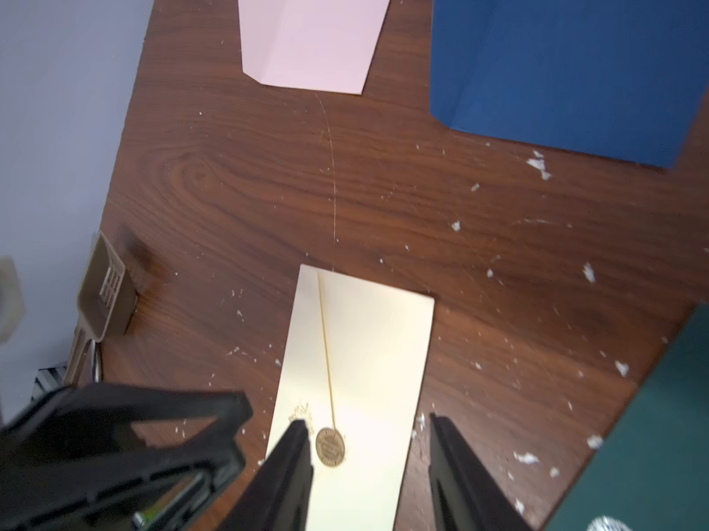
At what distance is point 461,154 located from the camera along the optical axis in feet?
0.69

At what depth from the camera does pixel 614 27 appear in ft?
0.56

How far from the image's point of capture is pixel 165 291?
0.34 metres

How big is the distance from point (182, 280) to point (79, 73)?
0.32 metres

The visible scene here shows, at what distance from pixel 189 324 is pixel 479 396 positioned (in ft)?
0.92

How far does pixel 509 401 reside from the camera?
0.17m

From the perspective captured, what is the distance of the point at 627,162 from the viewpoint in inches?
6.48

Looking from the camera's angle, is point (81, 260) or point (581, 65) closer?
point (581, 65)

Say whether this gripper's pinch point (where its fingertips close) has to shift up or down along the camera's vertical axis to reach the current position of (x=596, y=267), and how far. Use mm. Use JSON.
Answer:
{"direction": "up", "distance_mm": 49}

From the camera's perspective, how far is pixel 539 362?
16.8 centimetres

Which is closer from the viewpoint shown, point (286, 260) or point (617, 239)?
point (617, 239)

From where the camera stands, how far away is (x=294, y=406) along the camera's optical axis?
23.7 cm

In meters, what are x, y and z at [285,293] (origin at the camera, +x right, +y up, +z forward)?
(-0.060, -0.023, 0.261)

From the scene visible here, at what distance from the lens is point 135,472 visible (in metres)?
0.12

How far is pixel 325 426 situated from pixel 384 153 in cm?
20.4

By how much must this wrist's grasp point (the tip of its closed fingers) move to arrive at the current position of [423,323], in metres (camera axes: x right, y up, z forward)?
(0.045, 0.014, 0.105)

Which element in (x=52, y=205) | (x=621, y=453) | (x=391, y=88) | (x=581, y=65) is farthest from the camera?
(x=52, y=205)

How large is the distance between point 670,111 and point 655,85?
0.054 feet

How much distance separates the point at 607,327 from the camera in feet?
0.51

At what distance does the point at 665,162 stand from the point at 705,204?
0.03 metres

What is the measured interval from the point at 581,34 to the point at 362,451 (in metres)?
0.29

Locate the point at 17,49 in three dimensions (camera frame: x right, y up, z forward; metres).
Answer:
(-0.400, 0.239, 0.354)

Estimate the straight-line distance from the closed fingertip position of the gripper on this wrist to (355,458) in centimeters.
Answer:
13.5

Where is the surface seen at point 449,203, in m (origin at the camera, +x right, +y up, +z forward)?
(0.067, 0.041, 0.209)

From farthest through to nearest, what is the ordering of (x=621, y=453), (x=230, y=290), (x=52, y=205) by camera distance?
(x=52, y=205), (x=230, y=290), (x=621, y=453)

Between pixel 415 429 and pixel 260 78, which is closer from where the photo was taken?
pixel 415 429

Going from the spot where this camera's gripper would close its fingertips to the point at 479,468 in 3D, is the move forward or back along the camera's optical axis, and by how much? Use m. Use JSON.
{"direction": "back", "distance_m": 0.031}
